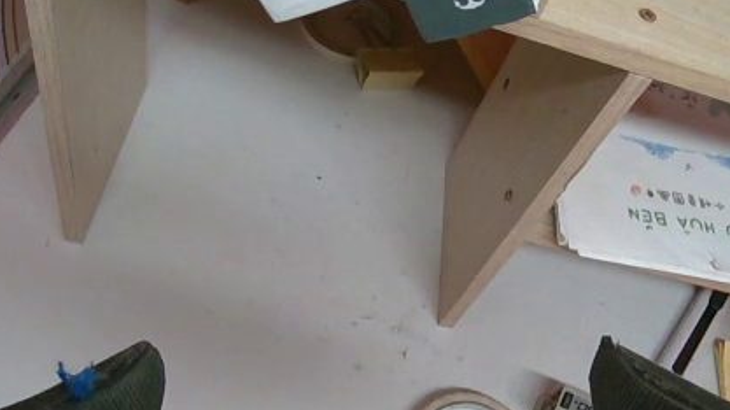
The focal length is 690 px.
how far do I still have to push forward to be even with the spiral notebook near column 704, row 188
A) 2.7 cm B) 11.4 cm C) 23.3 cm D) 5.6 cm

C)

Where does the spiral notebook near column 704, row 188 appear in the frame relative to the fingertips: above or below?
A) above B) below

A)

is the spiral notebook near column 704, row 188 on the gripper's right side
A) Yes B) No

A)

